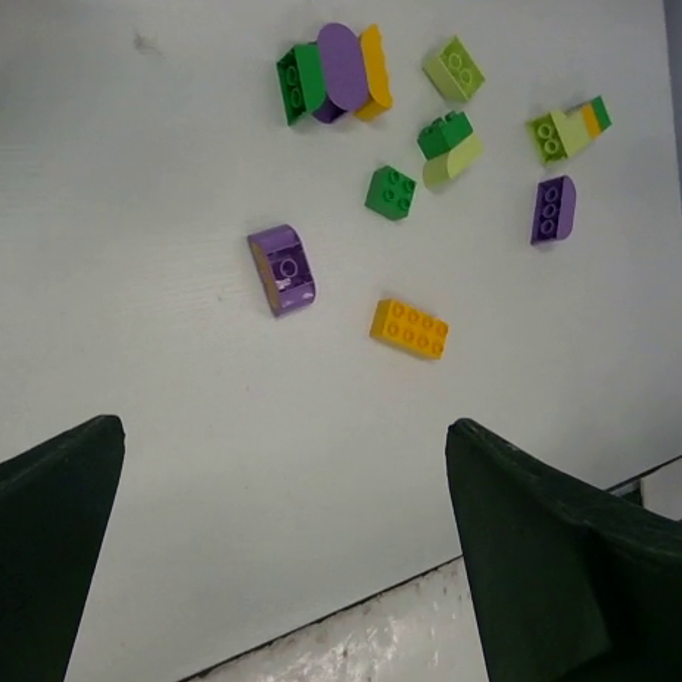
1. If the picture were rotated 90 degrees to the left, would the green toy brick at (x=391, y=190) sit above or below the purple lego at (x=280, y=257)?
Above.
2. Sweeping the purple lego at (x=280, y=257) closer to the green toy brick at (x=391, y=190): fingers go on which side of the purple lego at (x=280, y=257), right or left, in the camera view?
Left.
